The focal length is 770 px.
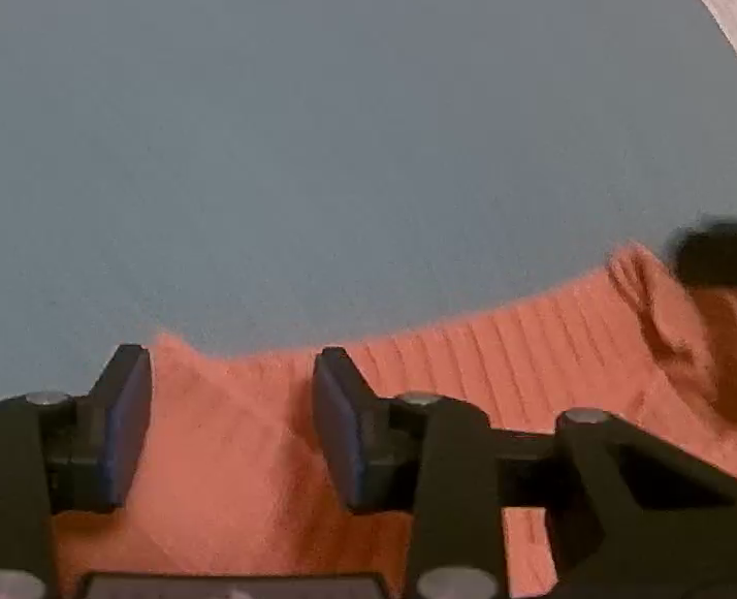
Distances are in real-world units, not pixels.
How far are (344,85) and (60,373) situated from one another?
12.7cm

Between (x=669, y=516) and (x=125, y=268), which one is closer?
(x=669, y=516)

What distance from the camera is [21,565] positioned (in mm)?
63

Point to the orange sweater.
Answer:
(499, 396)

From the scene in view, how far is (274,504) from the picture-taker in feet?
0.515

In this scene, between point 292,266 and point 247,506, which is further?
point 292,266

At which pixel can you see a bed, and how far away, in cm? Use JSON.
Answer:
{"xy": [135, 63], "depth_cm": 20.4}

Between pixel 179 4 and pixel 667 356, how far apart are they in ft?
0.611

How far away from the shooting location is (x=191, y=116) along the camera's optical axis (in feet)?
0.668

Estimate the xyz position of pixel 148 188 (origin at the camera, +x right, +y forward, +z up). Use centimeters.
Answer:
(-5.5, 18.8, 2.8)

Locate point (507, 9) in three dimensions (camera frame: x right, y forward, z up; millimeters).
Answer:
(59, 292, 113)

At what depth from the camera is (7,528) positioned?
0.228ft

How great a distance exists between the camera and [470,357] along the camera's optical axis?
200 millimetres

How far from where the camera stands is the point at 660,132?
29.6 cm

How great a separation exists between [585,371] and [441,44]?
12.6cm

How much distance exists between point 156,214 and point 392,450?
107 mm

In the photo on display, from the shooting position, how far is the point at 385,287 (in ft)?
0.676

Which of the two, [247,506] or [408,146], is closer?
[247,506]

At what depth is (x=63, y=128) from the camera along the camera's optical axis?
18.5cm
